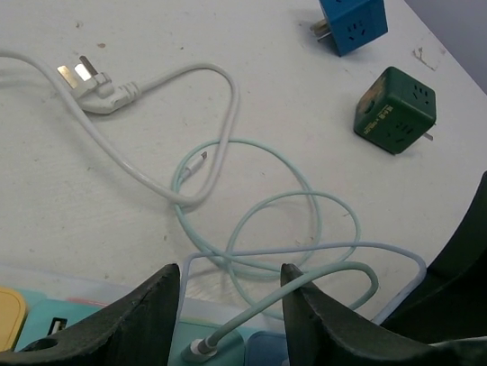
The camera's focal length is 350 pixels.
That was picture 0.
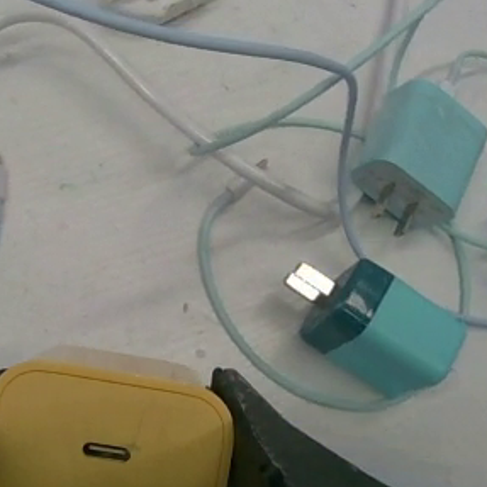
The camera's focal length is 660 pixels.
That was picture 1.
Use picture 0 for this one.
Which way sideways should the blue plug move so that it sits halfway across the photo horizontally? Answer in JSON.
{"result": "left"}
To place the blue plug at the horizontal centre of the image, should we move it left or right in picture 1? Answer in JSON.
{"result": "left"}
